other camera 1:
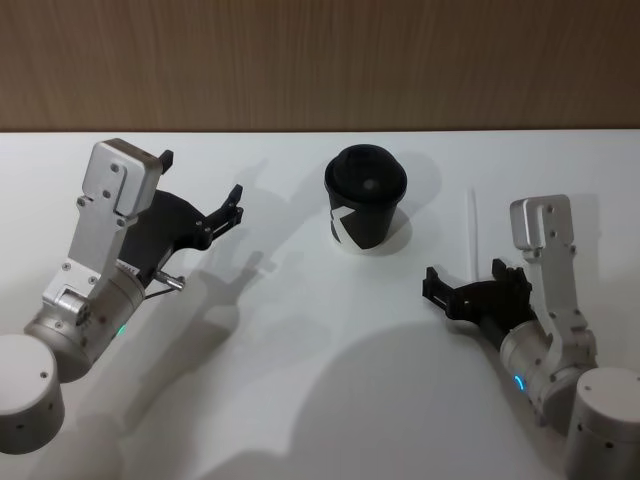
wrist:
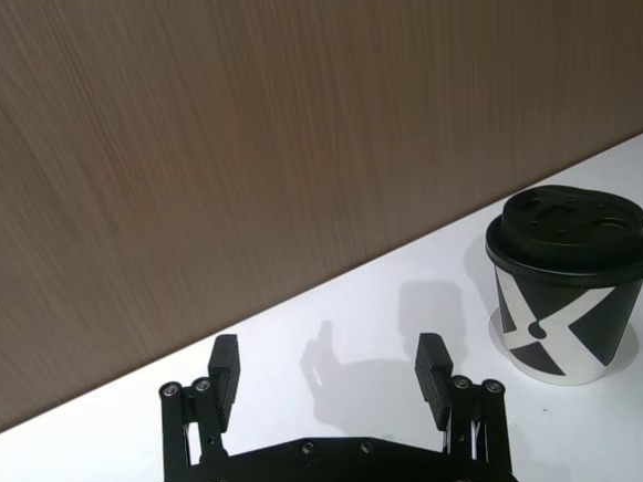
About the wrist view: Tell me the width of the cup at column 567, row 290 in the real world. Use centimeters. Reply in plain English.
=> About 8.6 cm, judging by the image.
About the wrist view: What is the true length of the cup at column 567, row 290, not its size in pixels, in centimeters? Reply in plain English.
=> close to 12.1 cm
